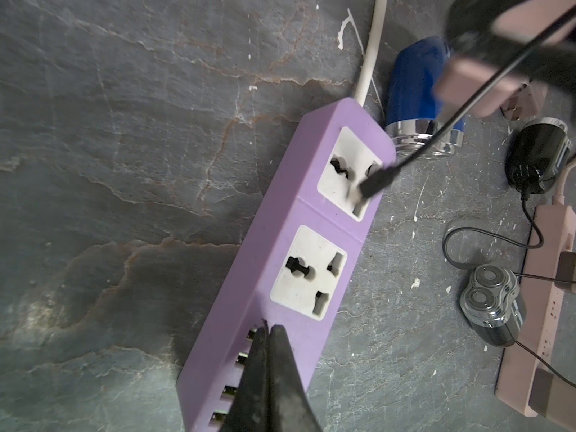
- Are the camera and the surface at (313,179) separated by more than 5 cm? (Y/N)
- Y
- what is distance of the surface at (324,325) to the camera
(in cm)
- 11.8 cm
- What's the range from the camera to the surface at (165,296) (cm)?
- 10.9 cm
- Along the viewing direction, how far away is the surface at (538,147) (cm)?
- 26.5 cm
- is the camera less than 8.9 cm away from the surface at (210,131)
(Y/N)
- N
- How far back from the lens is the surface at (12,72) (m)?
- 0.076 m
